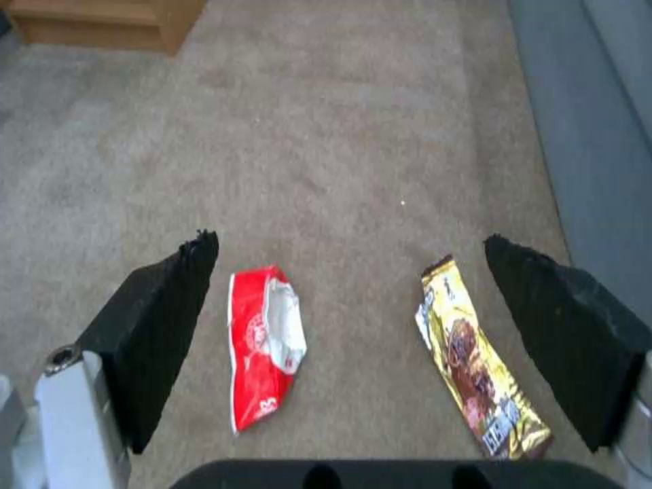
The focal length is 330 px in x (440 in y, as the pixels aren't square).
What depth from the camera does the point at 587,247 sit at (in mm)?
436

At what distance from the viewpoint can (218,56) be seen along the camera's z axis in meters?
0.780

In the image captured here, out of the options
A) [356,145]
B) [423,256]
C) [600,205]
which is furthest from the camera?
[356,145]

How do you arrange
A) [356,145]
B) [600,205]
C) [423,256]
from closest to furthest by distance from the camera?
[600,205], [423,256], [356,145]

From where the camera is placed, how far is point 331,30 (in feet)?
2.694

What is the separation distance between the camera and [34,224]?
0.556m

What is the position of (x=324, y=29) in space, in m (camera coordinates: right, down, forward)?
(-0.002, -0.406, 0.825)

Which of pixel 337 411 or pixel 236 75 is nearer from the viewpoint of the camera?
pixel 337 411

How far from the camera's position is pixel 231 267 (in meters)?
0.507

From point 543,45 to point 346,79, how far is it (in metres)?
0.373

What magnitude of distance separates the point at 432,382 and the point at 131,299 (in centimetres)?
40.1

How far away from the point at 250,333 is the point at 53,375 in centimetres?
36.6

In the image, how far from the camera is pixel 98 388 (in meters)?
0.068

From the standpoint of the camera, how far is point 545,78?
58.2 centimetres

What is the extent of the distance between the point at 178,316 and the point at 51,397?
0.036 meters

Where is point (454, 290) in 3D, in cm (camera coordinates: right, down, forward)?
(17.2, 4.5, 44.5)

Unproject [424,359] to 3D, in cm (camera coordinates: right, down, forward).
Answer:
(13.0, 11.2, 43.4)

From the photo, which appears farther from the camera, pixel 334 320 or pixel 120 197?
pixel 120 197

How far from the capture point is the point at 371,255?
1.675 ft

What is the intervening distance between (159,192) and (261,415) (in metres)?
0.366

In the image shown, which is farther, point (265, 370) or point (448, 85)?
point (448, 85)

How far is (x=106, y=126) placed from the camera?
673 millimetres

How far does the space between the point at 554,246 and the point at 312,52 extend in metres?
0.581
